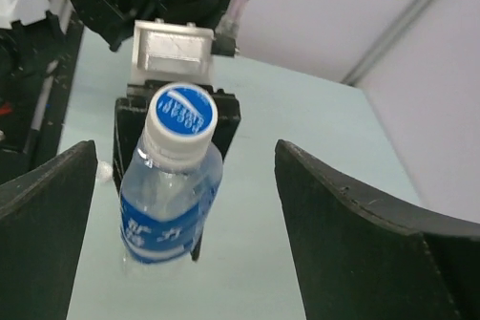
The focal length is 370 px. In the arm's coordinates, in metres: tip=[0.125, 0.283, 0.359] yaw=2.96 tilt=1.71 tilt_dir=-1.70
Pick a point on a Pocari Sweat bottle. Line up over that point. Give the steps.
Pocari Sweat bottle: pixel (171, 180)
Going straight down, the gripper lands at: (184, 148)
Error right in the picture ≈ 0.006 m, ignoring height (the point only appears left of the landing spot because of the viewpoint)
Error up in the picture ≈ 0.008 m, ignoring height (the point only appears below the landing spot because of the viewpoint)
Picture right, in the arm's axes = (cos(yaw), sin(yaw)) = (cos(2.96), sin(2.96)) = (-0.984, 0.181)
Picture up, in the arm's axes = (-sin(yaw), cos(yaw)) = (-0.181, -0.984)
Move = error right × picture right + error up × picture up = 0.006 × (-0.984, 0.181) + 0.008 × (-0.181, -0.984) = (-0.007, -0.007) m
Goal = tip + move = (0.125, 0.283) + (-0.007, -0.007) = (0.118, 0.276) m
Distance to move = √((-0.007)² + (-0.007)²) = 0.010 m
Lined up already (within 0.02 m)? 0.010 < 0.02, so yes
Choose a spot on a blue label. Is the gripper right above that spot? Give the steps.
Blue label: pixel (184, 109)
Going straight down, the gripper lands at: (184, 148)
Error right in the picture ≈ -0.003 m
Error up in the picture ≈ 0.015 m
Picture right, in the arm's axes = (cos(yaw), sin(yaw)) = (cos(2.96), sin(2.96)) = (-0.984, 0.181)
Picture up, in the arm's axes = (-sin(yaw), cos(yaw)) = (-0.181, -0.984)
Move = error right × picture right + error up × picture up = -0.003 × (-0.984, 0.181) + 0.015 × (-0.181, -0.984) = (0.000, -0.015) m
Goal = tip + move = (0.125, 0.283) + (0.000, -0.015) = (0.125, 0.268) m
Distance to move = √(0.000² + (-0.015)²) = 0.015 m
Lined up (within 0.02 m)? 0.015 < 0.02, so yes
